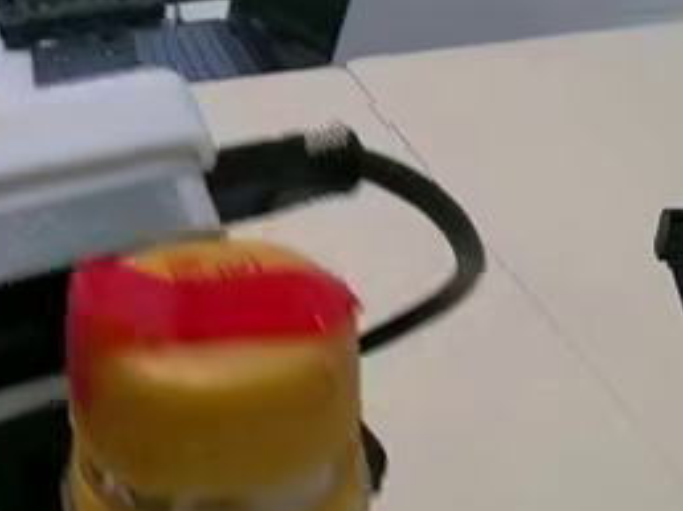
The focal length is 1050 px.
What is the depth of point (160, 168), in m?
0.138
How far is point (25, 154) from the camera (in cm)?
13.5
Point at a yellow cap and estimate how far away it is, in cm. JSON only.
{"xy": [215, 477], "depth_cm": 9.2}
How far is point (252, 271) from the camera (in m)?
0.103
